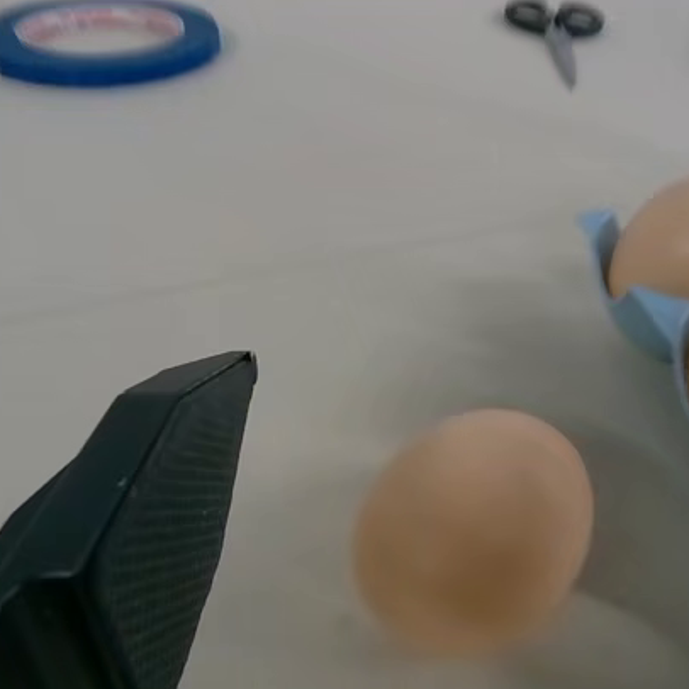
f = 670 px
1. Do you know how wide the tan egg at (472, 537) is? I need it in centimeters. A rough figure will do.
4
